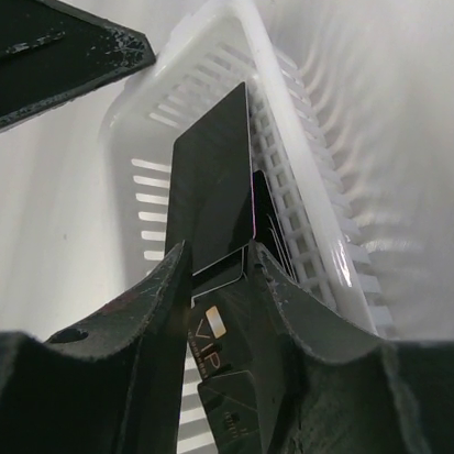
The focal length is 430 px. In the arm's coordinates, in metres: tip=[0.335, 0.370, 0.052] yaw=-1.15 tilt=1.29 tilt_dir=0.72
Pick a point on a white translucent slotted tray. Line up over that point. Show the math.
White translucent slotted tray: pixel (220, 47)
Where the gripper would land: (280, 262)
Error right in the picture ≈ -0.001 m
Error up in the picture ≈ 0.083 m
Picture right, in the arm's axes = (cos(yaw), sin(yaw)) = (cos(-1.15), sin(-1.15)) = (0.408, -0.913)
Picture up, in the arm's axes = (-sin(yaw), cos(yaw)) = (0.913, 0.408)
Move = error right * picture right + error up * picture up = -0.001 * (0.408, -0.913) + 0.083 * (0.913, 0.408) = (0.075, 0.035) m
New position = tip + move = (0.335, 0.370) + (0.075, 0.035) = (0.410, 0.405) m
Length of the move = sqrt(0.075^2 + 0.035^2) = 0.083 m
Lined up already (within 0.02 m)? 0.083 >= 0.02, so no
